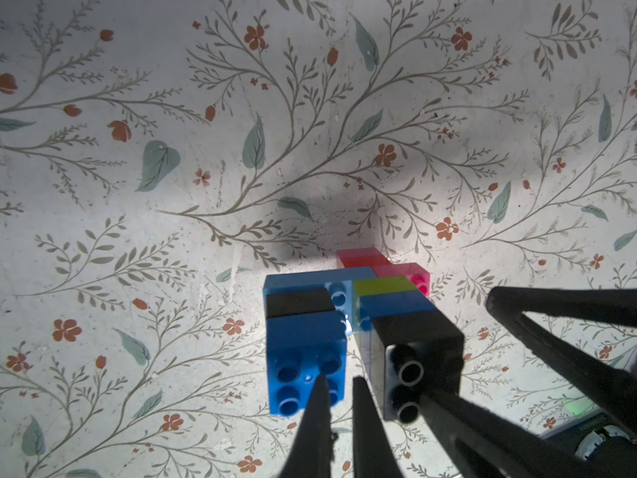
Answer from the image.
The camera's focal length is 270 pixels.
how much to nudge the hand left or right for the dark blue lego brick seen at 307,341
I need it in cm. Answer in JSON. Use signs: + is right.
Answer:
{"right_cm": -1.6}
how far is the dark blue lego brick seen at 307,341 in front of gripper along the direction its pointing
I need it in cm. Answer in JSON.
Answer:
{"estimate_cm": 1.4}
